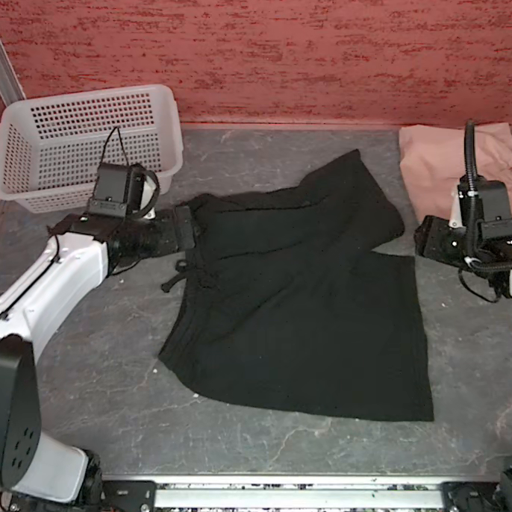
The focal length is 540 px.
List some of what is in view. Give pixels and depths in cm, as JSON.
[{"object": "black shorts", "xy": [297, 295], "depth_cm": 95.2}]
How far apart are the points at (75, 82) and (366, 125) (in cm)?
66.4
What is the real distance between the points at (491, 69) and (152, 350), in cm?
88.2
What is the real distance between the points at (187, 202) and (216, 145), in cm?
18.1
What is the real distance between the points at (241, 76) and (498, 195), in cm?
61.4
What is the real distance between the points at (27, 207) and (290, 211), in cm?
50.9
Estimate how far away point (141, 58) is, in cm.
111.3
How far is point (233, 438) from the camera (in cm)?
81.9
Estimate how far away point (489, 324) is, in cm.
94.0
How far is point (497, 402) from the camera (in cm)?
86.1
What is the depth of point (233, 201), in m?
1.087
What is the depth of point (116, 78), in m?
1.165
